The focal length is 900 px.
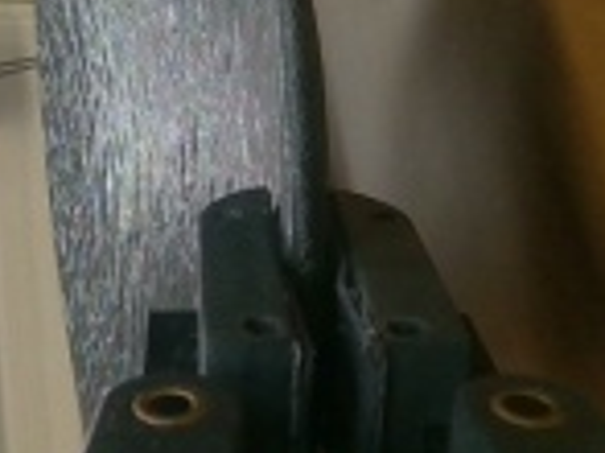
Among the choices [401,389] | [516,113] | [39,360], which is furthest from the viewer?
[39,360]

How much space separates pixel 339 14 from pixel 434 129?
5.5 cm

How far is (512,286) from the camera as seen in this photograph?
0.177 metres

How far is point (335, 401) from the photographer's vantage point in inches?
3.46

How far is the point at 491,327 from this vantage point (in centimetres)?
18.4

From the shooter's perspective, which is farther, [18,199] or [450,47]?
[18,199]

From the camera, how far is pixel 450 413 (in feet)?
0.256

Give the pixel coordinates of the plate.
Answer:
[166, 30]

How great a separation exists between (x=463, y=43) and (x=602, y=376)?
7.3cm

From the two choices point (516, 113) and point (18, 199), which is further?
point (18, 199)

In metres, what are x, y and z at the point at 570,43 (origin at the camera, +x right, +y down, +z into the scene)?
(0.046, -0.032, 0.160)

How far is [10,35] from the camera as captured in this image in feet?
5.188

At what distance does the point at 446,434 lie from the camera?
78 mm

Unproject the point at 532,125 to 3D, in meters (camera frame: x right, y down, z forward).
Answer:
(0.042, -0.019, 0.170)

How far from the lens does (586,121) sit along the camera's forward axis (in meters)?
0.157

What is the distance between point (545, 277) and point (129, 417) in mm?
117

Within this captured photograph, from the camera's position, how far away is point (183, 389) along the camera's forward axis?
0.071 m
